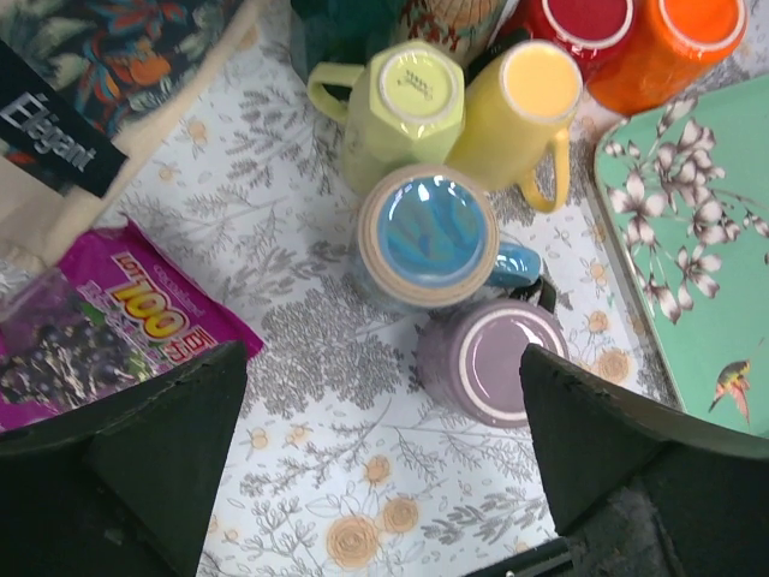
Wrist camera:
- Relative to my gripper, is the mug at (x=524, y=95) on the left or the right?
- Right.
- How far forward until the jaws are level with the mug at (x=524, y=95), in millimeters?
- Roughly 203 mm.
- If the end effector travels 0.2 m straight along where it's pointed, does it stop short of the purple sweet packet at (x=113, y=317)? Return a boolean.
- False
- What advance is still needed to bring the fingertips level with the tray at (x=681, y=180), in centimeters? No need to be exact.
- Roughly 26 cm.
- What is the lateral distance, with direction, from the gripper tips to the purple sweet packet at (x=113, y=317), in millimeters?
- Left 161 mm.
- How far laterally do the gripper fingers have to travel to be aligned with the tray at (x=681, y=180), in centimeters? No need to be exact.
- Right 26 cm.
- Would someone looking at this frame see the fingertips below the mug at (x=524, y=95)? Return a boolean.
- True.
